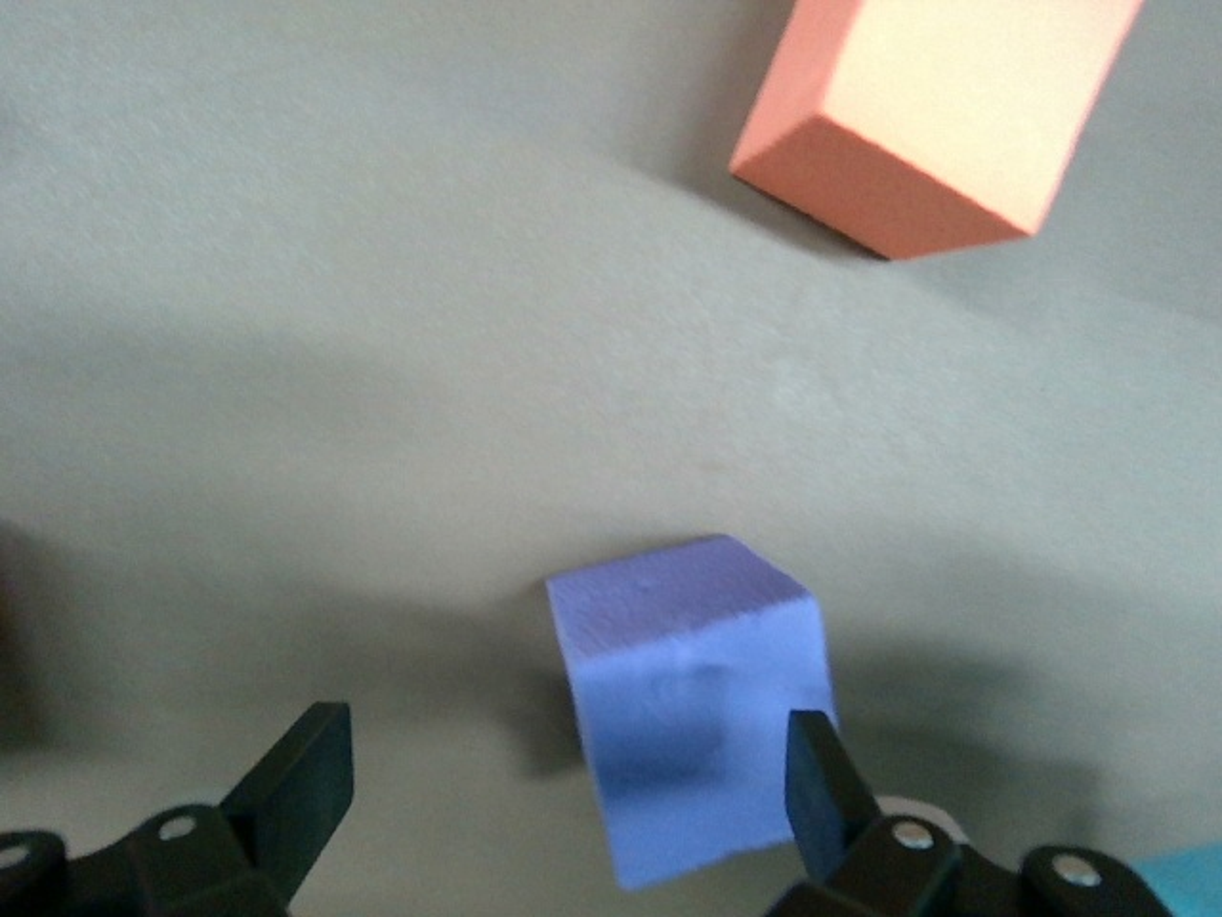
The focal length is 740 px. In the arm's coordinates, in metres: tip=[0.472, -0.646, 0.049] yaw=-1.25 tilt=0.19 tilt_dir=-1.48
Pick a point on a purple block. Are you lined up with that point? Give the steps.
Purple block: pixel (690, 726)
Going straight down, the gripper lands at: (545, 651)
Error right in the picture ≈ 0.025 m
Error up in the picture ≈ 0.005 m, ignoring height (the point only appears below the landing spot because of the viewpoint)
Picture right, in the arm's axes = (cos(yaw), sin(yaw)) = (cos(-1.25), sin(-1.25)) = (0.315, -0.949)
Picture up, in the arm's axes = (-sin(yaw), cos(yaw)) = (0.949, 0.315)
Move = error right × picture right + error up × picture up = 0.025 × (0.315, -0.949) + 0.005 × (0.949, 0.315) = (0.013, -0.022) m
Goal = tip + move = (0.472, -0.646) + (0.013, -0.022) = (0.485, -0.668) m
Length of the move = √(0.013² + (-0.022)²) = 0.026 m
Lined up (within 0.02 m)? 0.026 ≥ 0.02, so no
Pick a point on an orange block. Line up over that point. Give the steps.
Orange block: pixel (936, 115)
Going straight down, the gripper lands at: (545, 651)
Error right in the picture ≈ 0.082 m
Error up in the picture ≈ 0.135 m
Picture right, in the arm's axes = (cos(yaw), sin(yaw)) = (cos(-1.25), sin(-1.25)) = (0.315, -0.949)
Picture up, in the arm's axes = (-sin(yaw), cos(yaw)) = (0.949, 0.315)
Move = error right × picture right + error up × picture up = 0.082 × (0.315, -0.949) + 0.135 × (0.949, 0.315) = (0.154, -0.035) m
Goal = tip + move = (0.472, -0.646) + (0.154, -0.035) = (0.626, -0.681) m
Length of the move = √(0.154² + (-0.035)²) = 0.158 m
Lined up already (within 0.02 m)? 0.158 ≥ 0.02, so no
